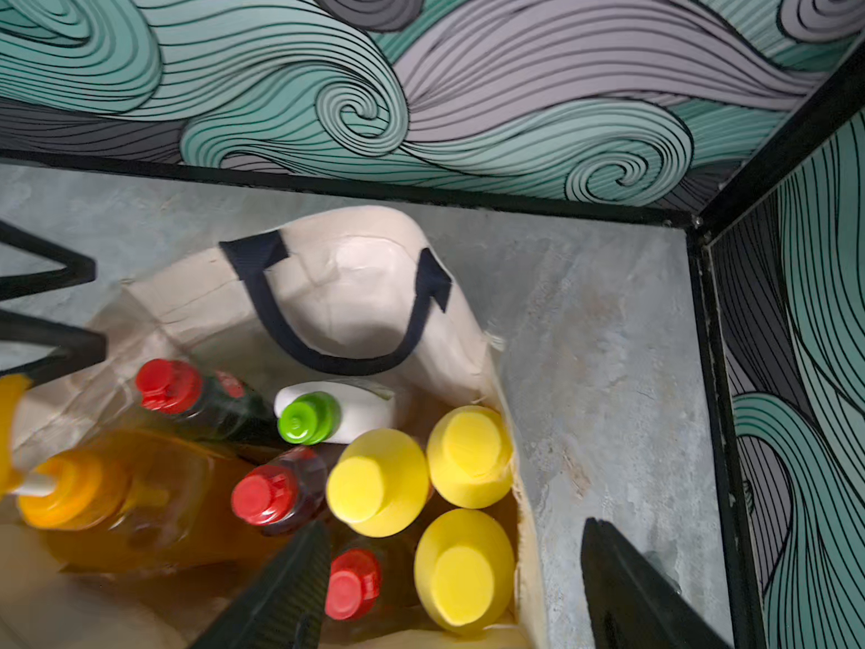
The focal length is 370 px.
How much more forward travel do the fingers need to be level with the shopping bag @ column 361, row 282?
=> Roughly 23.6 cm
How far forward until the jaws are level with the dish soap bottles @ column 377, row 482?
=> Roughly 6.1 cm
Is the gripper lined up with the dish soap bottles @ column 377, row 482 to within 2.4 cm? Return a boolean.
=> False
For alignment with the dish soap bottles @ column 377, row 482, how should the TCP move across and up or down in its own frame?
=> Left: 3.3 cm and down: 4.7 cm
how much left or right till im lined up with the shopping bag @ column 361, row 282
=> Left: 7.6 cm
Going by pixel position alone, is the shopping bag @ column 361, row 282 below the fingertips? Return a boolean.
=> False
